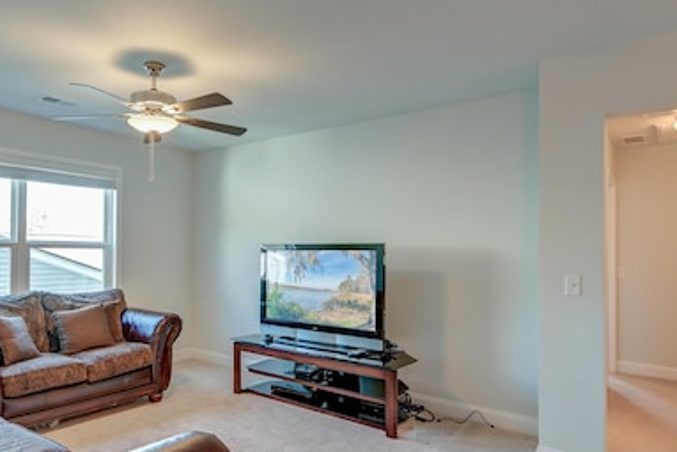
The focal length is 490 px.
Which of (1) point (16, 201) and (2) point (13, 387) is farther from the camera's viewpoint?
(1) point (16, 201)

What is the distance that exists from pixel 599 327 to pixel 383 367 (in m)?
1.29

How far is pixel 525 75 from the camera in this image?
11.4 feet

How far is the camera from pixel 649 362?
5388 millimetres

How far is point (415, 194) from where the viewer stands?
13.8ft

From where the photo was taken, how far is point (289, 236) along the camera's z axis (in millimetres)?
4846

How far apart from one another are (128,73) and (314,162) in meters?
2.02

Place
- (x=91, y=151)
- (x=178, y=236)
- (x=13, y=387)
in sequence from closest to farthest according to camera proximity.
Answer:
1. (x=13, y=387)
2. (x=91, y=151)
3. (x=178, y=236)

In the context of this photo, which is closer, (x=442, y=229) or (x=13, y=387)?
(x=13, y=387)

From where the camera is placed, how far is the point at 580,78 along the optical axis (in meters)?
3.11

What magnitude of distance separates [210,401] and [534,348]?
2499mm

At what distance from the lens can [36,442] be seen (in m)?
1.82

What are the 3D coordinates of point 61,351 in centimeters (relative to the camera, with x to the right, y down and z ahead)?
(-221, 100, 359)

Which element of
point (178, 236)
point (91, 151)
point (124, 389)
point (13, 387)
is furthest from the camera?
point (178, 236)

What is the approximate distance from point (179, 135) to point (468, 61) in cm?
289

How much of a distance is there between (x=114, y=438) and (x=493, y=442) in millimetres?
2519

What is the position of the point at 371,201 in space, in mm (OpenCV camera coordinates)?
(252, -206, 4395)

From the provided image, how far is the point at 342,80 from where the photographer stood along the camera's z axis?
344 centimetres

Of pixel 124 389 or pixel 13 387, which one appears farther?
pixel 124 389

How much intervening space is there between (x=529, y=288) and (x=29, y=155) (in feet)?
13.8

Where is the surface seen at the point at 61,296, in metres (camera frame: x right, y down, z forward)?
(-2.39, 0.61, 3.90)

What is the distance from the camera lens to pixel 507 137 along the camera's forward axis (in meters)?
3.84

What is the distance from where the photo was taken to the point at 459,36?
2.83 metres
